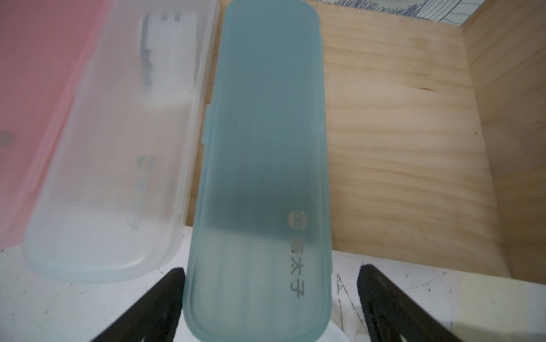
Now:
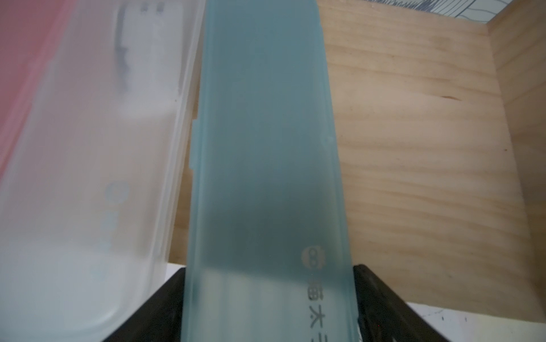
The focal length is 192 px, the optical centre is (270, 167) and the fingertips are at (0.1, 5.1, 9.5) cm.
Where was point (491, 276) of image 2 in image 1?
[462, 238]
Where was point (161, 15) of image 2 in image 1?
[178, 23]
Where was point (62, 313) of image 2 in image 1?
[103, 257]
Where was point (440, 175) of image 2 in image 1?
[418, 154]
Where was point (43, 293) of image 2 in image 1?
[88, 242]
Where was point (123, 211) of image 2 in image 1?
[150, 181]
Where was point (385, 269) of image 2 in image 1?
[368, 232]
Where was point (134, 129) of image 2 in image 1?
[158, 115]
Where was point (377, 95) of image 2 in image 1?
[363, 87]
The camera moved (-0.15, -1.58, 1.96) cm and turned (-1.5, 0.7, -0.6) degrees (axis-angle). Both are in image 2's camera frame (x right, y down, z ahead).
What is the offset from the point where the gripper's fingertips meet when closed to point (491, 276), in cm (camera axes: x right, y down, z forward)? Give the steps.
Match in image 1: (462, 238)
Lens distortion: small
Without the rotation = (462, 238) rotated by (1.5, -0.7, 0.6) degrees = (455, 233)
Disparity in y = 233 - 276 = -43 px
Pixels from centre = 233 - 167 = 66 px
Depth = (focal length * move down - pixels from centre * move ahead) / disparity = (192 * (-1.58) - 66 * 1.96) / (-43) = (-303.36 - 129.36) / (-43) = -432.72 / (-43) = 10.1 cm
Right of the camera: about 11.7 cm
Down from the camera: about 5.4 cm
From the fingertips = (right, down, depth) - fingertips = (11.7, 5.4, 10.1) - (0.1, 5.1, 9.5) = (11.6, 0.3, 0.6) cm
Between the fingers? no
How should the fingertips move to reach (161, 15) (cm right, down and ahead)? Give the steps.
Match in image 1: (178, 23)
Lens distortion: small
Without the rotation = (178, 23) rotated by (1.5, -0.7, 0.6) degrees = (175, 13)
Disparity in x = 175 - 161 = 14 px
Pixels from centre = 175 - 270 = -95 px
Depth = (focal length * move right - pixels from centre * move ahead) / disparity = (192 * (-0.15) - (-95) * 1.96) / 14 = (-28.8 - (-186.2)) / 14 = 157.4 / 14 = 11.2 cm
Right of the camera: about -6.4 cm
Down from the camera: about -8.3 cm
From the fingertips = (right, down, depth) - fingertips = (-6.4, -8.3, 11.2) - (0.1, 5.1, 9.5) = (-6.5, -13.4, 1.7) cm
Between the fingers? no
